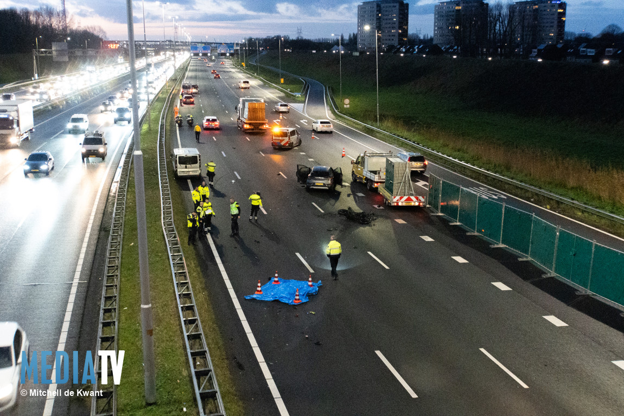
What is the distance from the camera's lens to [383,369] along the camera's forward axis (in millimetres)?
14258

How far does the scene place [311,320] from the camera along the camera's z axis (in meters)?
17.0

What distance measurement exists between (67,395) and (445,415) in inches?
318

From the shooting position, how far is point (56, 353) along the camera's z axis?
568 inches

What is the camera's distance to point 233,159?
4338 centimetres

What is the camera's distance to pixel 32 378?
43.8 feet

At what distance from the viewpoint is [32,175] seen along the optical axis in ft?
123

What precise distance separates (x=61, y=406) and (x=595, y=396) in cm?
1153

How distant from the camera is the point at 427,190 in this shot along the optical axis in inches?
1363

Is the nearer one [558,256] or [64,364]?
[64,364]

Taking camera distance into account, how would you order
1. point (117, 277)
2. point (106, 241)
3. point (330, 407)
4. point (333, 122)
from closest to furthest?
point (330, 407) < point (117, 277) < point (106, 241) < point (333, 122)

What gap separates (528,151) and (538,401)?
3847 cm

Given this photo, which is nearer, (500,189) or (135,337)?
(135,337)

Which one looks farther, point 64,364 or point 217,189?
point 217,189

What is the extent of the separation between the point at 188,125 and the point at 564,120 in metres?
46.5

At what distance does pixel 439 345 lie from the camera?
15.5 metres

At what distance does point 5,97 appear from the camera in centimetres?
7738

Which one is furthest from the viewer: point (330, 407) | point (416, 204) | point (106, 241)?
point (416, 204)

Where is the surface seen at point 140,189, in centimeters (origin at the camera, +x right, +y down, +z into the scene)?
(-341, -37, 1188)

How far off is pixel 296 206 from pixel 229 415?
19.0 m

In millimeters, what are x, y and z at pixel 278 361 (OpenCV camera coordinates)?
(-820, 3774, 14672)

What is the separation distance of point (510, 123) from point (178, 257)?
64.1 meters

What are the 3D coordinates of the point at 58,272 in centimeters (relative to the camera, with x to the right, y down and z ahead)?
(-876, 222, 2066)
